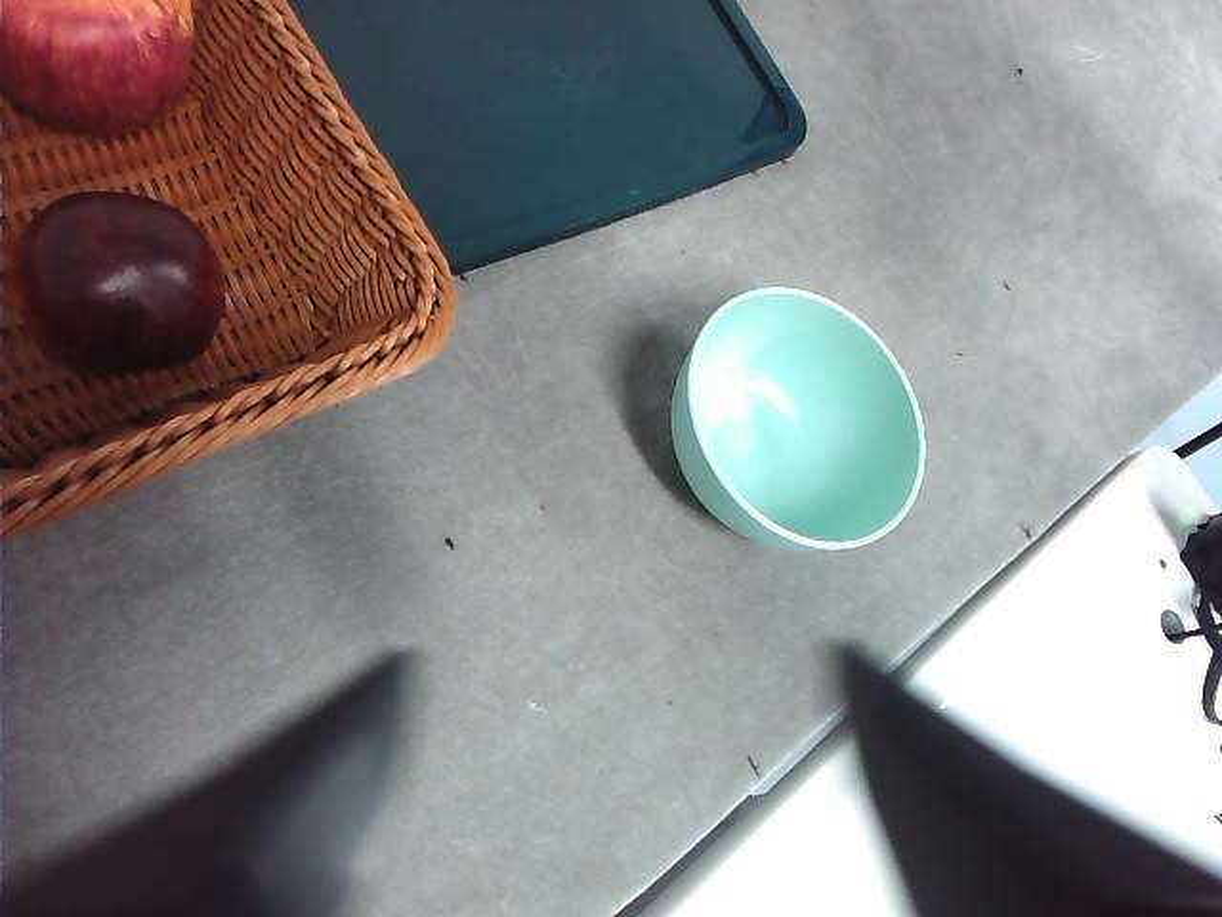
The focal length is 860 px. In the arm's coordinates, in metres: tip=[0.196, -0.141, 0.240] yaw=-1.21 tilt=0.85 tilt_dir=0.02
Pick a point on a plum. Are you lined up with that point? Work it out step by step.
Plum: at (119, 279)
Going straight down, the gripper lands at: (410, 787)
Gap right in the picture ≈ -0.112 m
Gap up in the picture ≈ 0.136 m
Picture right, in the arm's axes = (cos(yaw), sin(yaw)) = (cos(-1.21), sin(-1.21)) = (0.353, -0.936)
Picture up, in the arm's axes = (-sin(yaw), cos(yaw)) = (0.936, 0.353)
Move = gap right × picture right + gap up × picture up = -0.112 × (0.353, -0.936) + 0.136 × (0.936, 0.353) = (0.088, 0.153) m
Goal = tip + move = (0.196, -0.141) + (0.088, 0.153) = (0.284, 0.012) m
Length of the move = √(0.088² + 0.153²) = 0.177 m
Lined up (within 0.02 m)? 0.177 ≥ 0.02, so no
